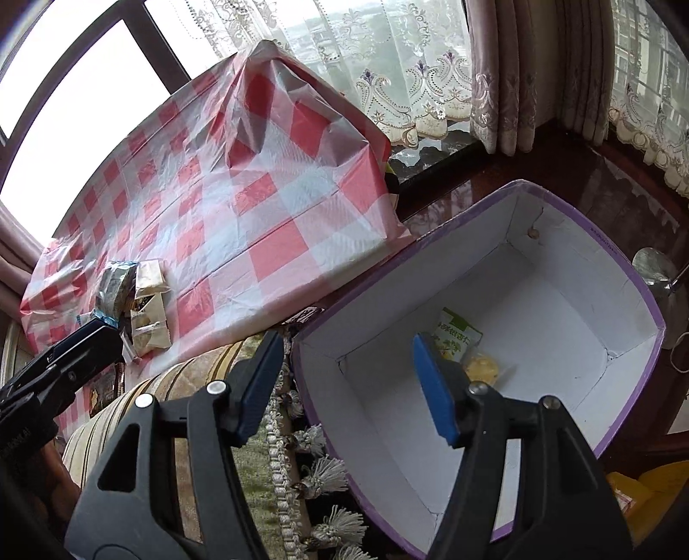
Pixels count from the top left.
The green snack packet at (x=458, y=334) is how far from the camera?
A. 269mm
B. 454mm

A.

What depth would a depth sensor at the camera report for the point at (x=432, y=186)?
A. 411mm
B. 1038mm
C. 653mm
D. 1648mm

B.

Depth of the point at (x=443, y=380) from the viewer?
A. 133mm
B. 210mm
C. 84mm

C.

